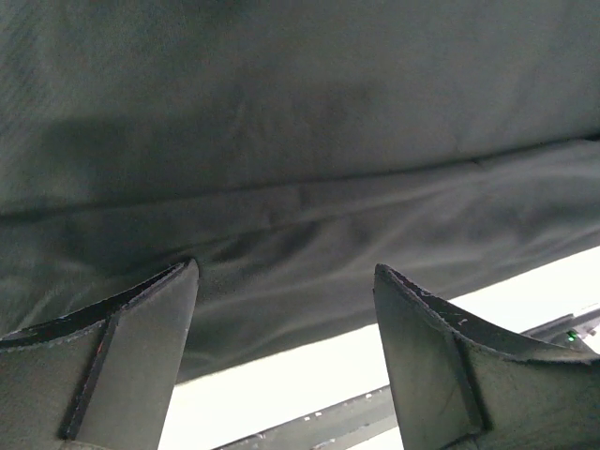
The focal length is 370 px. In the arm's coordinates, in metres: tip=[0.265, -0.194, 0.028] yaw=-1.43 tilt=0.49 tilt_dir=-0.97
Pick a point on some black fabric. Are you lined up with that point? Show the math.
Black fabric: pixel (292, 145)
Spot straight below the gripper: (266, 241)
Offset right in the image ≈ 0.012 m
Offset up in the image ≈ 0.045 m
Image right, in the arm's axes = (cos(yaw), sin(yaw)) = (cos(-1.43), sin(-1.43)) = (0.140, -0.990)
Image up, in the arm's axes = (-sin(yaw), cos(yaw)) = (0.990, 0.140)
Move = offset right * image right + offset up * image up = 0.012 * (0.140, -0.990) + 0.045 * (0.990, 0.140) = (0.046, -0.006) m
Goal = tip + move = (0.265, -0.194) + (0.046, -0.006) = (0.311, -0.200) m
Distance to move = sqrt(0.046^2 + (-0.006)^2) = 0.046 m
Lined up (within 0.02 m)? 0.046 >= 0.02, so no
